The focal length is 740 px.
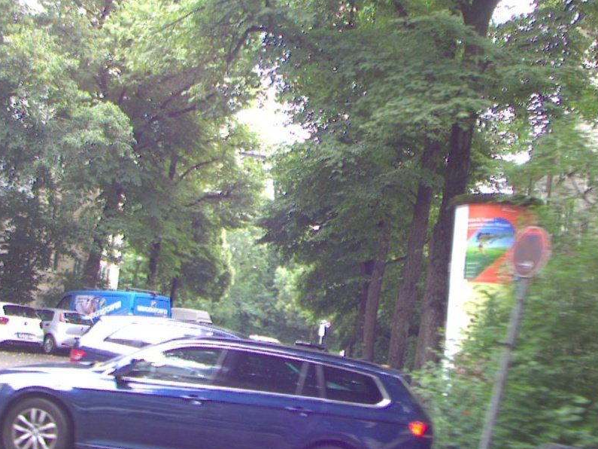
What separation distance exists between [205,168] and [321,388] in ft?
138

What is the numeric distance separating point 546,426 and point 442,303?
8.74 metres

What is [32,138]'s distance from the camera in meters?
22.0

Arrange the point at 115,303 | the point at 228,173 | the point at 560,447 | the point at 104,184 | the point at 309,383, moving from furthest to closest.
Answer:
1. the point at 228,173
2. the point at 104,184
3. the point at 115,303
4. the point at 309,383
5. the point at 560,447

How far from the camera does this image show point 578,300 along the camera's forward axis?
301 inches

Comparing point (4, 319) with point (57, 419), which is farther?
point (4, 319)

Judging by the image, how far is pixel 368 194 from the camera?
21.5 metres

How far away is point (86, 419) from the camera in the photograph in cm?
663

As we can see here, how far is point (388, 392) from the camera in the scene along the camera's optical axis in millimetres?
7015

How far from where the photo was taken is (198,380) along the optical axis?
8.36 metres

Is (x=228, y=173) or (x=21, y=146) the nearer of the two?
(x=21, y=146)

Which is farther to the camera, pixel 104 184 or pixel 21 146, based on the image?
pixel 104 184

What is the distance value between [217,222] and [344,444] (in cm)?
3957

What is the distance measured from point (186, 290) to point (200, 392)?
49.2 m

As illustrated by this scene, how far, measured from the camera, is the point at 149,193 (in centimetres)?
3200

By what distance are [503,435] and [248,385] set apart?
239 cm

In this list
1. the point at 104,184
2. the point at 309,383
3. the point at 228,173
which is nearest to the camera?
the point at 309,383

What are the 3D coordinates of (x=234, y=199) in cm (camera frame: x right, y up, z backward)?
(-402, 145, -4546)

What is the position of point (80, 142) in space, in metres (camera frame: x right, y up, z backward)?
(-6.40, 2.28, -21.79)

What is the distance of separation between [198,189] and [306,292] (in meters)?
10.00

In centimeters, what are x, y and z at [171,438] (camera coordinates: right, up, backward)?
(-118, -189, -662)

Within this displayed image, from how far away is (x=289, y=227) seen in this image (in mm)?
37508

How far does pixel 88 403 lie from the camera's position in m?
6.68
